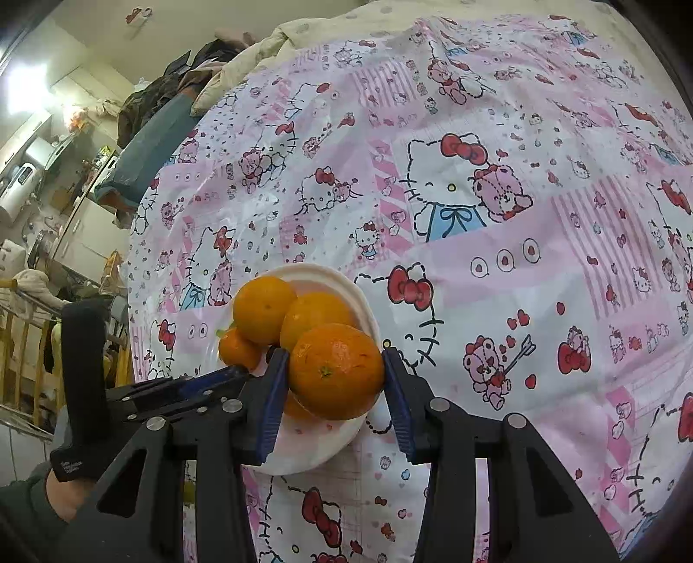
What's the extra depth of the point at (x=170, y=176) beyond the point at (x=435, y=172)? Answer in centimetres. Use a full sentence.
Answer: The depth of the point at (x=170, y=176) minus the depth of the point at (x=435, y=172) comes out to 19.0 cm.
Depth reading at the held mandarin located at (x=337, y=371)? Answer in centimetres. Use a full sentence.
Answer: The camera's distance to the held mandarin located at (x=337, y=371) comes out to 10.0 cm.
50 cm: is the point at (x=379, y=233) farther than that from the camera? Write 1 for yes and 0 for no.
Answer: 0
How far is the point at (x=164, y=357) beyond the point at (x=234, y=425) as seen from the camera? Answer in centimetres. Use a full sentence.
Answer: The offset in depth of the point at (x=164, y=357) relative to the point at (x=234, y=425) is 24.0 cm.
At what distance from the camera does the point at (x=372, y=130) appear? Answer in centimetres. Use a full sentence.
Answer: The distance from the camera to the point at (x=372, y=130) is 29.0 cm.
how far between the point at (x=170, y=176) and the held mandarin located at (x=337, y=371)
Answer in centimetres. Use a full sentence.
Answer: Measured point to point, the point at (x=170, y=176) and the held mandarin located at (x=337, y=371) are 52.5 cm apart.
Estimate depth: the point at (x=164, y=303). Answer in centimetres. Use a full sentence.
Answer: The camera depth at the point at (x=164, y=303) is 34.5 cm.
